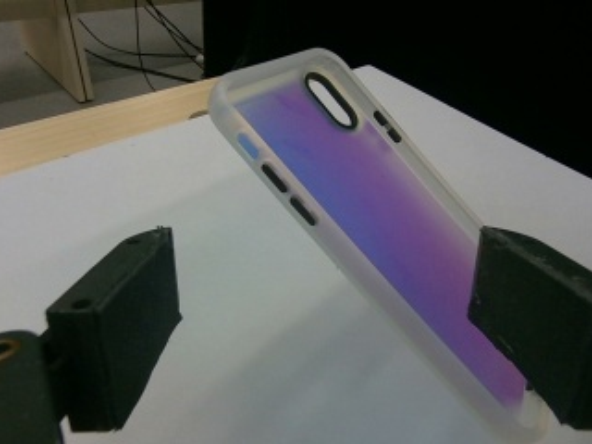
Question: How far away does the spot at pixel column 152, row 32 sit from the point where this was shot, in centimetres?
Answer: ~190.3 centimetres.

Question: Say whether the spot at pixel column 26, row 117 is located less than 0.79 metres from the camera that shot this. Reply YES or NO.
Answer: NO.

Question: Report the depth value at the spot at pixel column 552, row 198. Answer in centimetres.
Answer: ~40.3 centimetres.

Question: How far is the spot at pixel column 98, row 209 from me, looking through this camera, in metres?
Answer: ~0.278 metres.

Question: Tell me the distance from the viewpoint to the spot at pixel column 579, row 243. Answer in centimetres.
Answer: ~35.6 centimetres.

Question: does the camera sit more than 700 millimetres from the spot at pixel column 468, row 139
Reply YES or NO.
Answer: NO.

